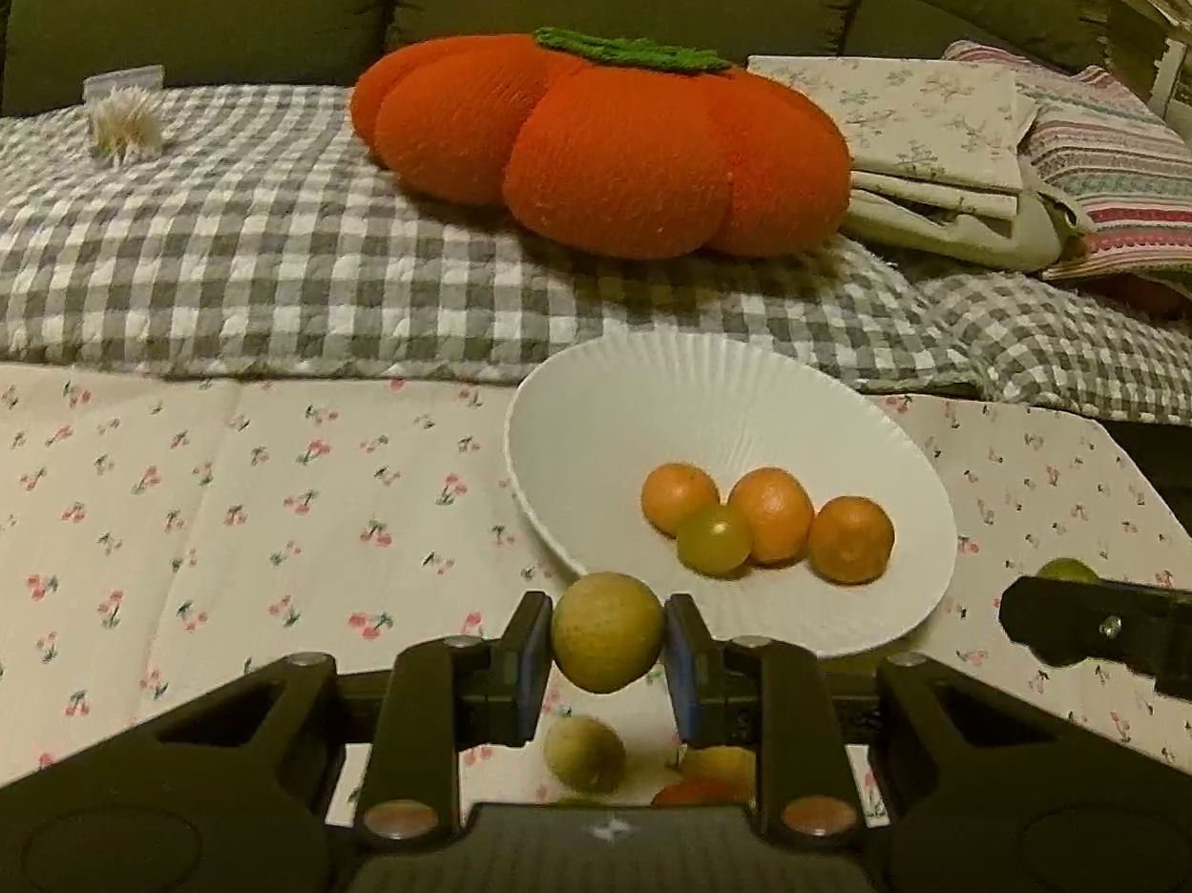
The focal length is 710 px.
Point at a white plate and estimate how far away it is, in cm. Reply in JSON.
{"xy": [616, 406], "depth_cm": 35.7}
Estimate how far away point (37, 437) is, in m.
0.293
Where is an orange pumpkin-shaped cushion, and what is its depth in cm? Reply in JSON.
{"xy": [616, 148], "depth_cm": 36.6}
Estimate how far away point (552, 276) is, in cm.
41.1
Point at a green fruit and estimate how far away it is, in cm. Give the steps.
Position in the image: (605, 630)
Edges: (607, 572), (607, 692)
Apparent span = 692 − 572 = 120 px
Actual span ≈ 2.5 cm
Depth = focal length × actual span / apparent span = 710 × 2.5 / 120 = 14.8 cm
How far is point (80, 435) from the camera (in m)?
0.302
